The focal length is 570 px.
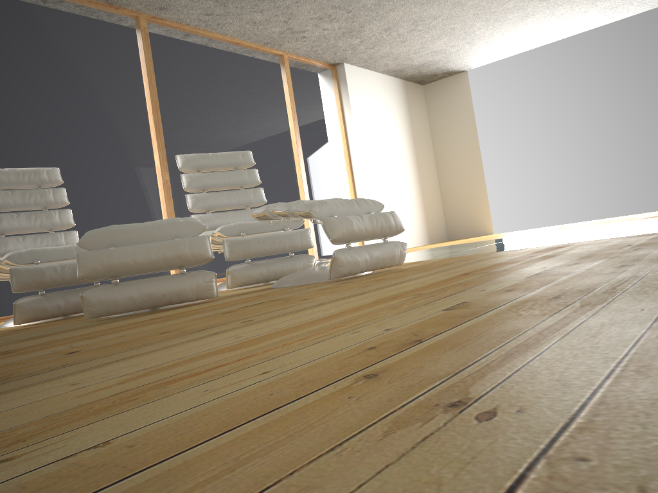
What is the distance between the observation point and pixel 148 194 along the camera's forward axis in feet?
15.8

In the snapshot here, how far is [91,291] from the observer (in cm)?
240

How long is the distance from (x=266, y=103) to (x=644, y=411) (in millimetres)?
5985

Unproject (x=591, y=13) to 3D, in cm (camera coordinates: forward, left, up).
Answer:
(677, -312, 257)

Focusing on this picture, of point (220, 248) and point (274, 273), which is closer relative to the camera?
point (274, 273)

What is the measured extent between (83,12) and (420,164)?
16.9 feet

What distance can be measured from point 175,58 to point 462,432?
533cm

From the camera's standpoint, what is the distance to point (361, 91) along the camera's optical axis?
7.41 m

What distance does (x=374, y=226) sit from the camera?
2780 millimetres

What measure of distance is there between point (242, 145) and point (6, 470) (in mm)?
5397

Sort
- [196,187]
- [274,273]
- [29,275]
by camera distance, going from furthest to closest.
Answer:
[196,187]
[274,273]
[29,275]

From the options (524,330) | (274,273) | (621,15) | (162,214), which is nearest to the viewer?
(524,330)

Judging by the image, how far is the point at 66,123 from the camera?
4.33m

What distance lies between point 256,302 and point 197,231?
0.69 metres

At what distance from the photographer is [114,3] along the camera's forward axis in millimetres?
4748

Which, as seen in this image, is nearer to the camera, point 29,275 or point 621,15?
point 29,275

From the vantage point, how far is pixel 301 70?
6.71m

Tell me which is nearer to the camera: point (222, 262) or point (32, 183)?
point (32, 183)

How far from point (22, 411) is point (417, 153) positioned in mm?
7942

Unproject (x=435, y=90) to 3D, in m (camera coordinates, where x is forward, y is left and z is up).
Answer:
(8.74, -1.63, 2.14)

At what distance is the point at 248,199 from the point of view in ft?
13.2

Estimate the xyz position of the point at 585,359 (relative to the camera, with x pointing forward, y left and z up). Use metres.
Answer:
(0.60, -0.27, -0.14)

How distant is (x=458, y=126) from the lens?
8.55 meters
